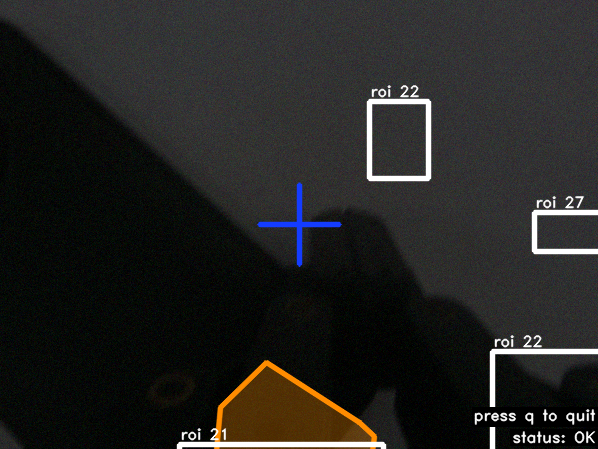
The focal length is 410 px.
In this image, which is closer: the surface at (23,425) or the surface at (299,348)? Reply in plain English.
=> The surface at (299,348), by the look of it.
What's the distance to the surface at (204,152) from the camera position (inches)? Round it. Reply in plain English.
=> It's 5 inches away.
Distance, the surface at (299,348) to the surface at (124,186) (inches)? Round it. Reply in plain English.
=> approx 3 inches
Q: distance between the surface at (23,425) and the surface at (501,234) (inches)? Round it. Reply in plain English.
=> I'd say 5 inches.
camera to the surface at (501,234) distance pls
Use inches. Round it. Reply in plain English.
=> Its depth is about 5 inches.
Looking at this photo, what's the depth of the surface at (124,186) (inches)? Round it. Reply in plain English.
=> Its depth is about 4 inches.
